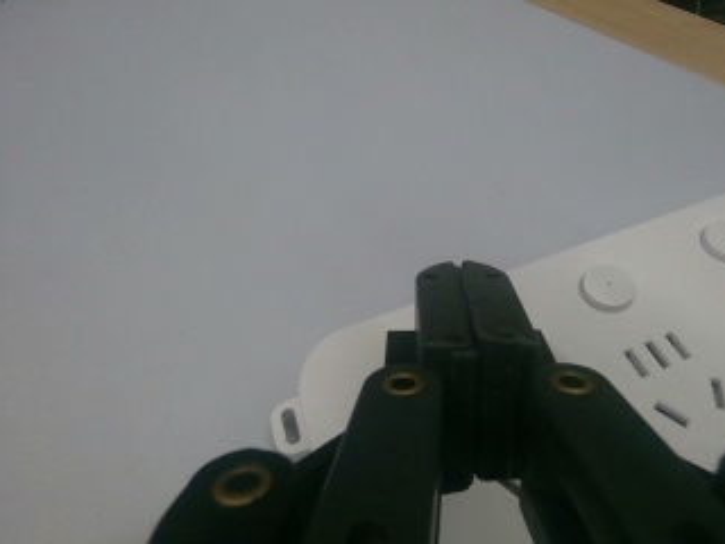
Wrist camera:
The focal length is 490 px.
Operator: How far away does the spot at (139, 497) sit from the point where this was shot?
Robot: about 0.146 m
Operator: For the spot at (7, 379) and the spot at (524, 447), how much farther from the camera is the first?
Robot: about 0.105 m
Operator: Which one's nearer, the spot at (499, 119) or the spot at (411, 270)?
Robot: the spot at (411, 270)
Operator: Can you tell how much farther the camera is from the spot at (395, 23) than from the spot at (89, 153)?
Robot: about 0.051 m
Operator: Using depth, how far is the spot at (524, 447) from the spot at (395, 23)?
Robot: about 0.289 m
